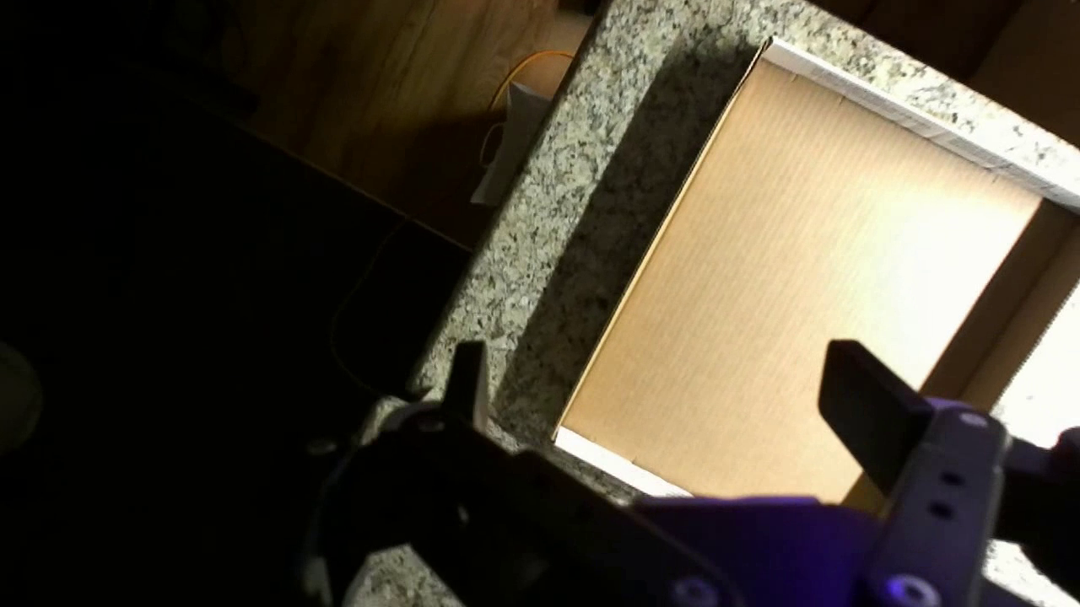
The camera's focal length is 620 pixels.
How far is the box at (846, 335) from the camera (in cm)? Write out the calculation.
Real span: about 33.0 cm
Edge pixels: (656, 236), (984, 407)
Apparent span = sqrt((984 - 656)^2 + (407 - 236)^2) = 370 px
Distance = focal length * real span / apparent span = 620 * 33.0 / 370 = 55.3 cm
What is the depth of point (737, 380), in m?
0.584
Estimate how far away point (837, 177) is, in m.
0.547
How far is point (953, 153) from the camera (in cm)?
53.8
